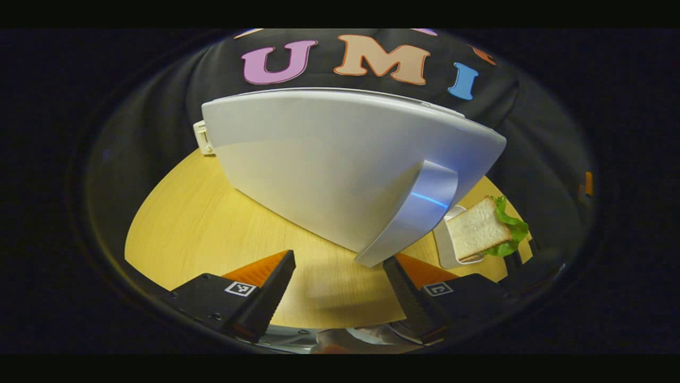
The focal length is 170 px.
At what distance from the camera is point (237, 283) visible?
0.072m

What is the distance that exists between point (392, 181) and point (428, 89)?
63.4cm

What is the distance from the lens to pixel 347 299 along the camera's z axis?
0.620 ft

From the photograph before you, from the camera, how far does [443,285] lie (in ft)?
0.232

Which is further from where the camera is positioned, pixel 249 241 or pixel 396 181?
pixel 249 241

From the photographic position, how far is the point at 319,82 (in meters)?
0.460

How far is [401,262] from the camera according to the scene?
120 millimetres

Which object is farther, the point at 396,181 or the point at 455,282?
the point at 396,181

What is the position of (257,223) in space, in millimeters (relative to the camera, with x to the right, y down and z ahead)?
(-140, 55, 260)

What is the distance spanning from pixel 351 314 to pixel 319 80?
0.688 m

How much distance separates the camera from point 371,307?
0.181 m

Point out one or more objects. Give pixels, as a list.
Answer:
- sandwich (481, 229)
- curved handle (420, 213)

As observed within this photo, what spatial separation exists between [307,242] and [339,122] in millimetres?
208

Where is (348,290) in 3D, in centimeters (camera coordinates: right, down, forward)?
(1.1, 14.9, 19.9)

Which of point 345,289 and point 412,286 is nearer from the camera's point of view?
point 412,286

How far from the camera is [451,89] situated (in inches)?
17.52

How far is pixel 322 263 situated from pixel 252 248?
0.362 feet

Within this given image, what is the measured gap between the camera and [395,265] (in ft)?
0.390
